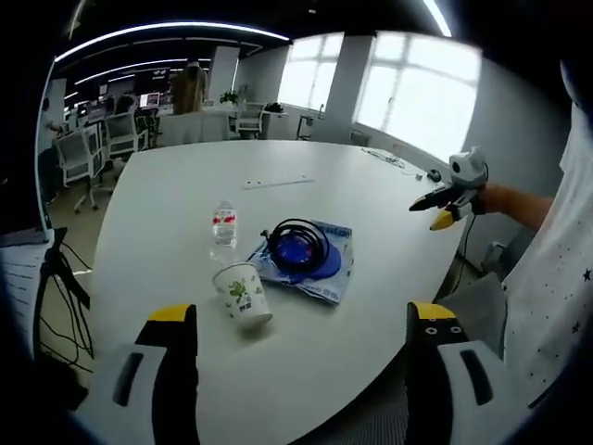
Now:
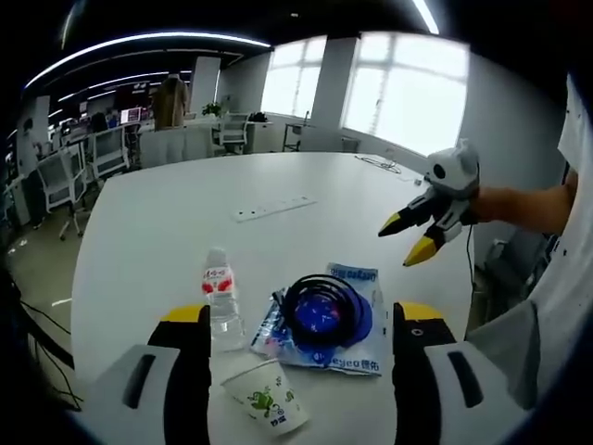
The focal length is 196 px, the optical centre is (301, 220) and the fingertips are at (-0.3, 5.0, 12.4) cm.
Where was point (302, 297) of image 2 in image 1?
[285, 236]
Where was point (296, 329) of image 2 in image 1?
[277, 258]
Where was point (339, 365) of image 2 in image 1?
[304, 287]
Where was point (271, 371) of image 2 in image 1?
[249, 271]
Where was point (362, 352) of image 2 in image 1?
[327, 286]
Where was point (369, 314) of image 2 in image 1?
[336, 258]
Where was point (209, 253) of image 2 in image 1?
[220, 202]
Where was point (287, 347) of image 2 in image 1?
[266, 264]
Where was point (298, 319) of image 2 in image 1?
[279, 251]
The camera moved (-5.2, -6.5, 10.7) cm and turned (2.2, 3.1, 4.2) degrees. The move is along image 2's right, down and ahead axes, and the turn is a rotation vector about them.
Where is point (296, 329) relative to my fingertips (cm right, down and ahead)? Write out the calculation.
Same point in image 1: (277, 258)
Lens distortion: too large to triangulate
Depth by eye ≈ 23.8 cm
Right of the camera ≈ -0.7 cm
Down from the camera ≈ 14.9 cm
Offset = (right, down, depth) − fingertips = (-0.7, 14.9, 23.8) − (-0.3, 5.0, 12.4) = (-0.4, 9.9, 11.4) cm
Between the fingers? no
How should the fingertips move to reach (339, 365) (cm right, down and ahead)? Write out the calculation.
Same point in image 1: (304, 287)
Lens distortion: too large to triangulate
Depth by eye ≈ 19.6 cm
Right of the camera ≈ 4.8 cm
Down from the camera ≈ 18.5 cm
Offset = (right, down, depth) − fingertips = (4.8, 18.5, 19.6) − (-0.3, 5.0, 12.4) = (5.1, 13.5, 7.2) cm
Between the fingers? no
